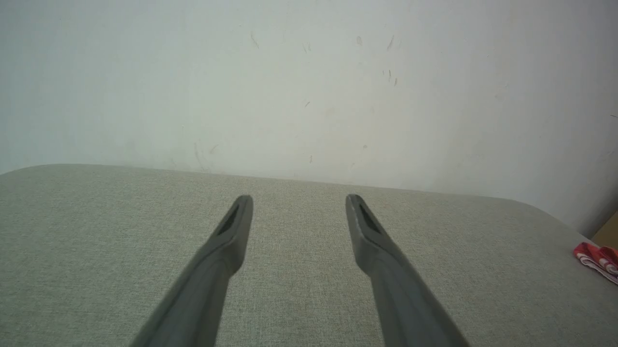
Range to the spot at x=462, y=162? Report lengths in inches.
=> 24.7 in.
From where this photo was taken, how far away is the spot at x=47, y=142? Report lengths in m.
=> 0.509 m.
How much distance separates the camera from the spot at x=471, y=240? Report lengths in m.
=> 0.341 m.
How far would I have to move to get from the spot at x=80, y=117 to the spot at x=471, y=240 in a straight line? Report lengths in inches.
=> 30.3 in.
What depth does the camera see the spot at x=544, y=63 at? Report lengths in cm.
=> 51.9 cm.
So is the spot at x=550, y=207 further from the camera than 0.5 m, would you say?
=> Yep.
